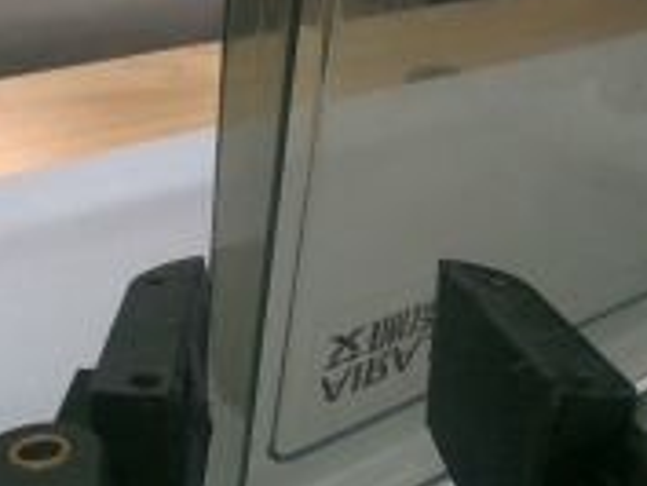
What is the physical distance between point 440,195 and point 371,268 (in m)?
0.01

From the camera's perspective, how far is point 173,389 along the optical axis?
0.08 m

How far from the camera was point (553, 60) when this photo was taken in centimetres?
11.7

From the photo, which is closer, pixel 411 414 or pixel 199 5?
pixel 411 414

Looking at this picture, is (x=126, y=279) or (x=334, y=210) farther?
(x=126, y=279)

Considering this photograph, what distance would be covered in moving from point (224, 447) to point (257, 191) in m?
0.04

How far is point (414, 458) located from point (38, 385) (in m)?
0.10

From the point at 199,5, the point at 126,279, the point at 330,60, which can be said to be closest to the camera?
the point at 330,60

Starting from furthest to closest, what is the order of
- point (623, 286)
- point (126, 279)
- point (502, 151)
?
point (126, 279)
point (623, 286)
point (502, 151)

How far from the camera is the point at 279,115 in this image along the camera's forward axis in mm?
86

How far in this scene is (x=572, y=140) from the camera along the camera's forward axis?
0.445 ft

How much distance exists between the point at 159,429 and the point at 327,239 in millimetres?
34

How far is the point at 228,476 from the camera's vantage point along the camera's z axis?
11.1 cm

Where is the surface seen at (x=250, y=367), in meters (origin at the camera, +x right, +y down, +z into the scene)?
(-0.009, 0.016, 0.099)

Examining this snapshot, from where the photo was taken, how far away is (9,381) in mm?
193

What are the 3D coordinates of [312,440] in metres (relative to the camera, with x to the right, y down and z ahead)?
(-0.002, 0.029, 0.117)

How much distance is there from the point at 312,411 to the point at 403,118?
43 mm

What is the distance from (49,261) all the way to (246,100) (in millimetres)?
161

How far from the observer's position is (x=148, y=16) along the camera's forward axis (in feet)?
6.01

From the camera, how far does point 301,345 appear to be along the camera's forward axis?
10.2cm

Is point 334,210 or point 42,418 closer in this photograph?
point 334,210

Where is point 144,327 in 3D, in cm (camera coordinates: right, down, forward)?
(-2.1, 1.0, 8.9)

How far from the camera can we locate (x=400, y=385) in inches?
5.16
